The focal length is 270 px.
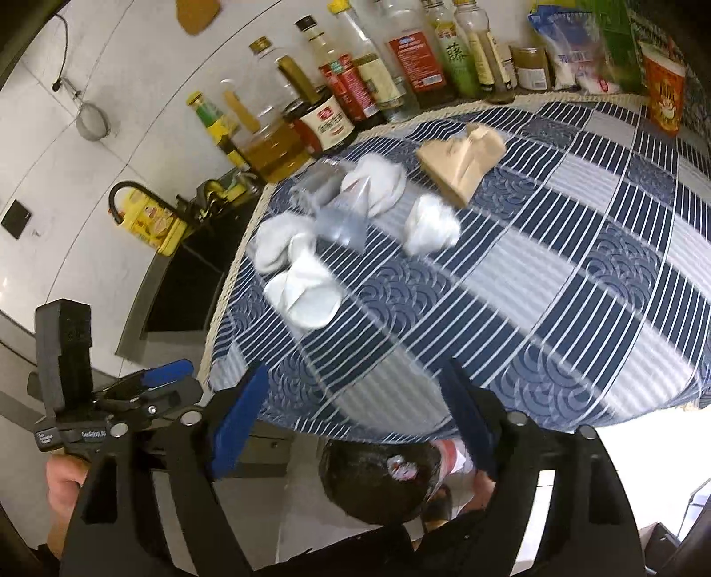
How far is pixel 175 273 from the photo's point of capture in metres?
0.683

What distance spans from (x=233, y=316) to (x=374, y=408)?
0.795ft

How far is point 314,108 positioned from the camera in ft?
1.189

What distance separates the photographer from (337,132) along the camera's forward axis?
1.329ft

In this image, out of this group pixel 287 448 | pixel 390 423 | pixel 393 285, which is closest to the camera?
pixel 390 423

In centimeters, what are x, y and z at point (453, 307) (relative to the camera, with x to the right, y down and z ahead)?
(8.2, 1.1, 21.1)

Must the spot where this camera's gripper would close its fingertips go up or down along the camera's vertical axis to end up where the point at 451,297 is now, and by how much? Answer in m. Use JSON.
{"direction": "up", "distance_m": 0.034}

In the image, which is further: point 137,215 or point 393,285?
point 137,215

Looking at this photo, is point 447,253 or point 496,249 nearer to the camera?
point 496,249

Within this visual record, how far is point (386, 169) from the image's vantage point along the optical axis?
0.292m

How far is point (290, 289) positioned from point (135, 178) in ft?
2.813

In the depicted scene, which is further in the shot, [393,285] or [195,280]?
[195,280]

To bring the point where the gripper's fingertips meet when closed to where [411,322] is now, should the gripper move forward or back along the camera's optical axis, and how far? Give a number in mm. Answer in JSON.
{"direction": "forward", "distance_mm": 95}

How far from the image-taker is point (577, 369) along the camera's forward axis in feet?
0.449

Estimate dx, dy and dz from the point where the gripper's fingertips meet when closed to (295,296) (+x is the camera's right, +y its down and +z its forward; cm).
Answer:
(-5.0, -3.5, 10.6)

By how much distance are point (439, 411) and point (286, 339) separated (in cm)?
17.5

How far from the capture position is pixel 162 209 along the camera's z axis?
25.70 inches

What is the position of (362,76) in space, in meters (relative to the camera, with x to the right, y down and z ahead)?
(0.016, -0.346, 0.332)

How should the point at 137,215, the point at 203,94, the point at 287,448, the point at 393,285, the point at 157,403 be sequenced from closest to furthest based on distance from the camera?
the point at 157,403 < the point at 393,285 < the point at 203,94 < the point at 137,215 < the point at 287,448

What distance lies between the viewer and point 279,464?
1037 millimetres

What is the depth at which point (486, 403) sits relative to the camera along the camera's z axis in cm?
7.9

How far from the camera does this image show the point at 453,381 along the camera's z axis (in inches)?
3.93

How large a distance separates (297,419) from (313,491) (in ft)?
3.518

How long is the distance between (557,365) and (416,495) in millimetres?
485

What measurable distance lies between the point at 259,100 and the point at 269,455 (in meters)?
1.237

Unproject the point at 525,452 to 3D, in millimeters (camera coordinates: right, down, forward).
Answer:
(49, 45, 56)

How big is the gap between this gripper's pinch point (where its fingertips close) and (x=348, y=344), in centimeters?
11.6
